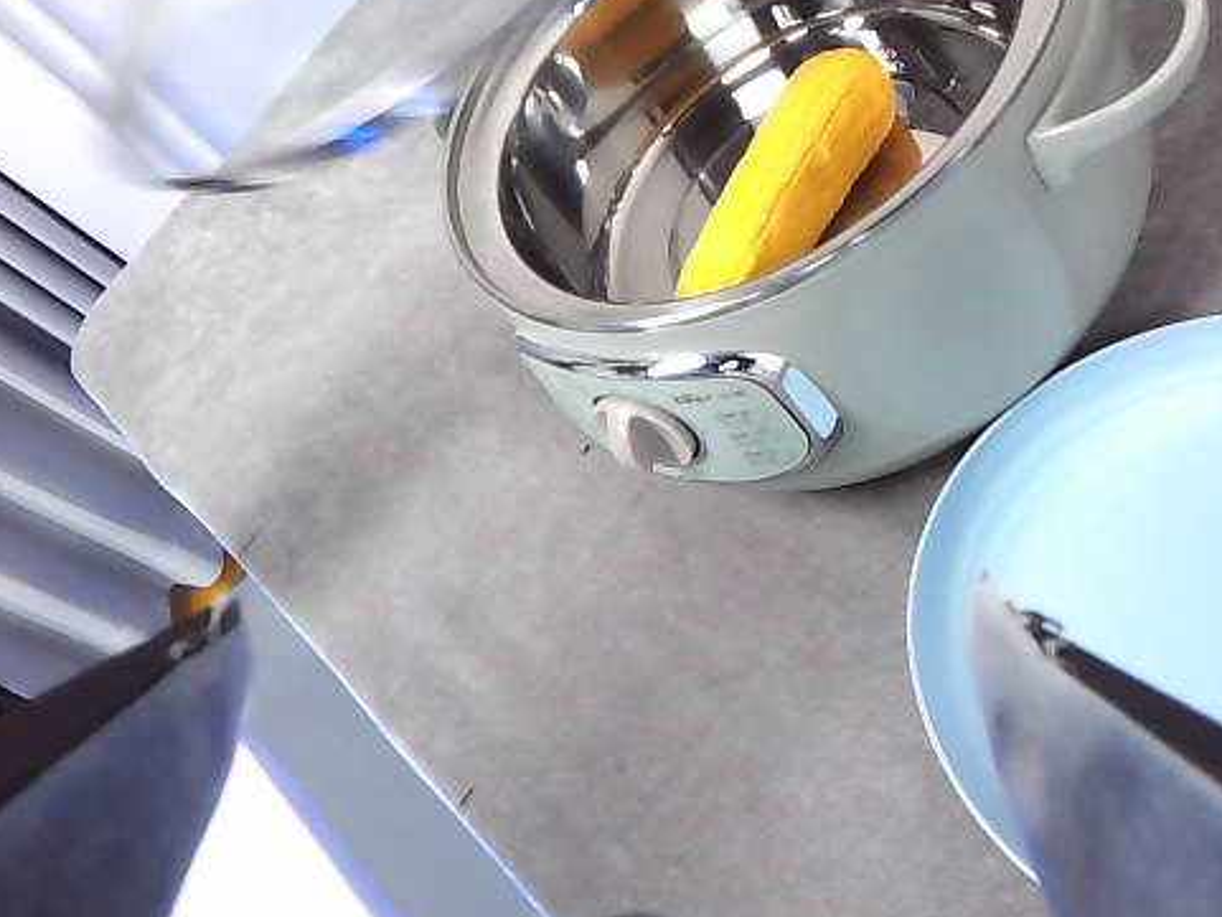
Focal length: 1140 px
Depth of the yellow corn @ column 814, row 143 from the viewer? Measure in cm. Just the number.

42.7

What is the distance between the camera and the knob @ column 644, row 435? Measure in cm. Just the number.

39.6

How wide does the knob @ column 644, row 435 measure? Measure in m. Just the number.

0.038

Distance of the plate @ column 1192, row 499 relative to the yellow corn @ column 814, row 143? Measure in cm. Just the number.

17.9

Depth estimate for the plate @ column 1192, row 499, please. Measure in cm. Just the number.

37.1

